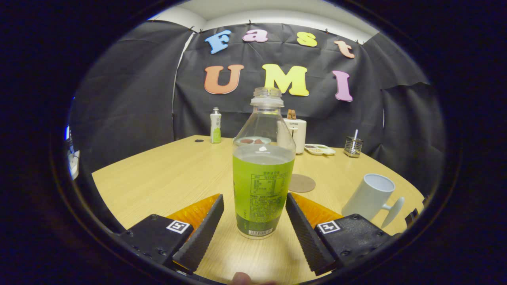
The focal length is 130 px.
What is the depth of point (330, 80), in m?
0.700
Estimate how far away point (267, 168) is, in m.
0.101
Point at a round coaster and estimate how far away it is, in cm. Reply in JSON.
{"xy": [302, 185], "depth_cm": 28.6}
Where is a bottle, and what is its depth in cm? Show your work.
Location: (263, 143)
Edge pixels: (232, 162), (293, 164)
Size in the image = √((293 − 232)² + (164 − 162)²) = 61 px
Physical size ≈ 5.4 cm
Distance from the camera = focal length × physical size / size in the image = 130 × 5.4 / 61 = 11.5 cm
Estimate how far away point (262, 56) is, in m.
0.733
